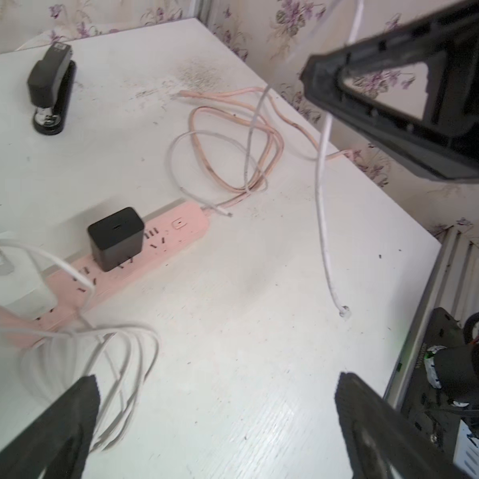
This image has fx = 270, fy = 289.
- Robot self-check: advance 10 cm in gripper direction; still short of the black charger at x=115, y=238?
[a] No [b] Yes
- [b]
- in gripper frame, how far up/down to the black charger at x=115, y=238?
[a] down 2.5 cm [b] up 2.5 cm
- [a]
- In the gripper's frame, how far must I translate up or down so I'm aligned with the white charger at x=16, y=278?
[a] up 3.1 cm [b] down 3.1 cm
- [b]
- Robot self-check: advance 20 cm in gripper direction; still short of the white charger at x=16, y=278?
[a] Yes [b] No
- [b]
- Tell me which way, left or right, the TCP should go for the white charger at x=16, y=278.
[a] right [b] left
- [b]
